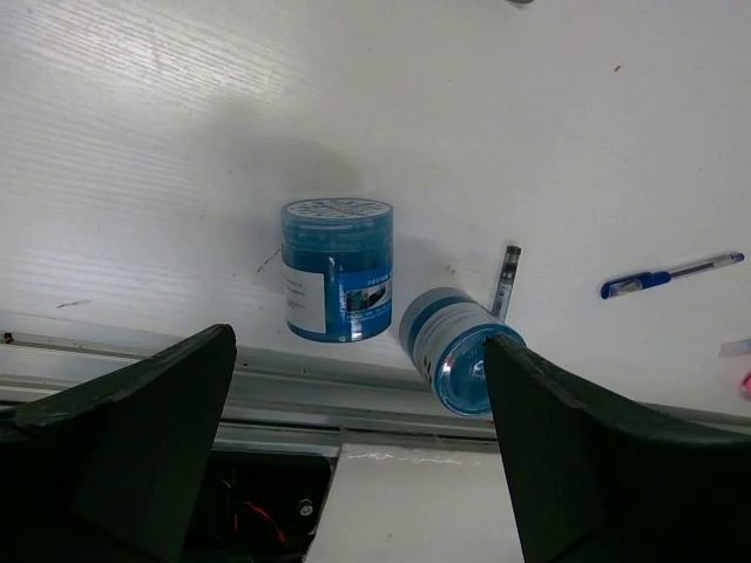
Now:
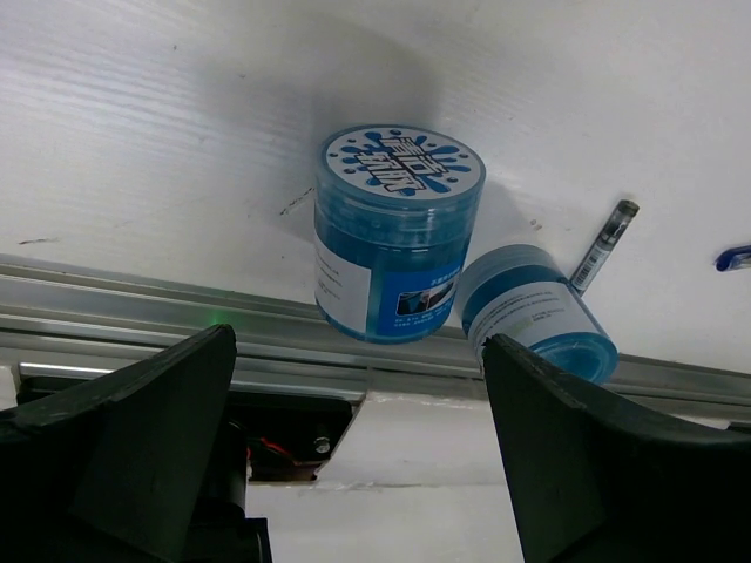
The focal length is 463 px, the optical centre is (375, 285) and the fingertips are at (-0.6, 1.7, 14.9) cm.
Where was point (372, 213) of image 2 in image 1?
[319, 231]
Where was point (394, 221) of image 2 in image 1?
[334, 234]
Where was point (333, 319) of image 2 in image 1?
[301, 329]
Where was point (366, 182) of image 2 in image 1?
[314, 215]
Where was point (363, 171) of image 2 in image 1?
[311, 213]
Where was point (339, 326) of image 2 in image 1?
[306, 332]
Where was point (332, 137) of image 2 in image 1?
[290, 204]
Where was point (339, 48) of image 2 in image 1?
[290, 151]
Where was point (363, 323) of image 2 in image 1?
[323, 324]
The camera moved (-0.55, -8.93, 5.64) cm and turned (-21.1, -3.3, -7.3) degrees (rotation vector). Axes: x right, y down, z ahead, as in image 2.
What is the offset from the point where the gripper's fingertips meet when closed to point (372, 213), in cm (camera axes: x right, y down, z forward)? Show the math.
In image 1: (319, 231)
Lens distortion: small
Without the rotation = (319, 231) rotated by (21.1, 3.3, 7.3) degrees = (361, 37)
Disparity in y = 37 − 213 = -176 px
Pixels from centre = 37 − 285 = -248 px
Depth = (focal length × move down − pixels from centre × move ahead) ÷ disparity = (463 × (-8.93) − (-248) × 5.64) ÷ (-176) = (-4134.59 − (-1398.72)) ÷ (-176) = -2735.87 ÷ (-176) = 15.5 cm
Right of the camera = (x − centre x) × depth ÷ focal length = (372 − 375) × 15.5 ÷ 463 = -0.1 cm
Down from the camera = (y − centre y) × depth ÷ focal length = (213 − 285) × 15.5 ÷ 463 = -2.4 cm
Offset = (right, down, depth) − fingertips = (-0.1, -2.4, 15.5) − (-0.6, 1.7, 14.9) = (0.5, -4.1, 0.6) cm
Between the fingers? no
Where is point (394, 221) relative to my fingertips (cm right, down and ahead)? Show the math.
In image 1: (334, 234)
Lens distortion: small
Without the rotation = (334, 234) rotated by (21.1, 3.3, 7.3) degrees = (377, 42)
Disparity in y = 42 − 221 = -179 px
Pixels from centre = 42 − 285 = -243 px
Depth = (focal length × move down − pixels from centre × move ahead) ÷ disparity = (463 × (-8.93) − (-243) × 5.64) ÷ (-179) = (-4134.59 − (-1370.52)) ÷ (-179) = -2764.07 ÷ (-179) = 15.4 cm
Right of the camera = (x − centre x) × depth ÷ focal length = (394 − 375) × 15.4 ÷ 463 = 0.6 cm
Down from the camera = (y − centre y) × depth ÷ focal length = (221 − 285) × 15.4 ÷ 463 = -2.1 cm
Offset = (right, down, depth) − fingertips = (0.6, -2.1, 15.4) − (-0.6, 1.7, 14.9) = (1.2, -3.8, 0.5) cm
Between the fingers? no
